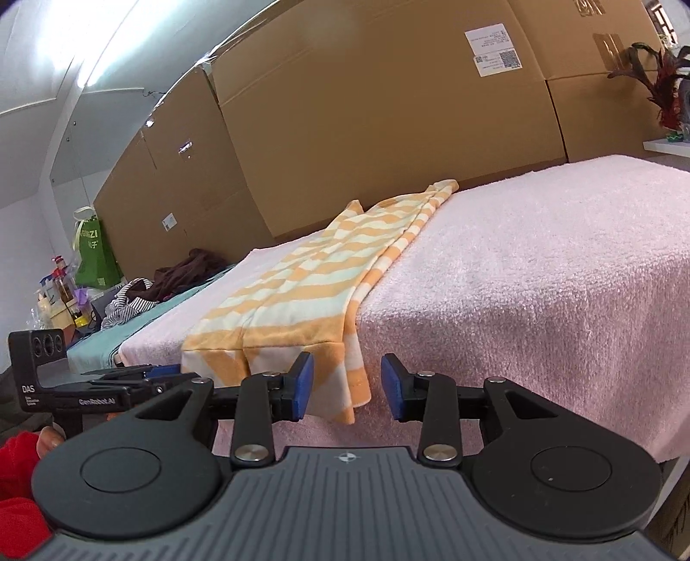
Tell me whether point x=558, y=124 is closer to the camera than point x=262, y=239. (Y/N)
=> Y
How far back from the lens is point x=223, y=77 in millimeters?
=> It's roughly 613 millimeters from the lens.
Okay, point x=466, y=53 versus point x=509, y=265: which one's closer to the camera?
=> Closer: point x=509, y=265
Where along the depth axis is point x=518, y=203, counting from the camera in millimeters?
=> Point x=518, y=203 sits about 303 millimeters away.
Could you work out the distance between point x=558, y=124 and point x=571, y=66 in millimeters?
=> The distance is about 118 millimeters.
